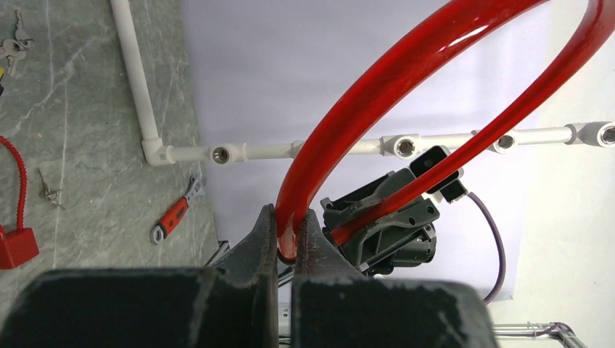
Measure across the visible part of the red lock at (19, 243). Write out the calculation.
Actual size ~ 3.6 cm
Opposite edges: (19, 229), (19, 264)
Size in the image = 264 - 229 = 35 px
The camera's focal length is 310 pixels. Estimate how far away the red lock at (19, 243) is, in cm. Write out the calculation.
Distance = focal length * actual size / size in the image = 310 * 3.6 / 35 = 31.9 cm
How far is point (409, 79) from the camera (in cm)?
8.0
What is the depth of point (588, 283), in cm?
92.5
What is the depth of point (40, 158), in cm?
36.3
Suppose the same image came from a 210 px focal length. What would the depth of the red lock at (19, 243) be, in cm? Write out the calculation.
Distance = focal length * actual size / size in the image = 210 * 3.6 / 35 = 21.6 cm
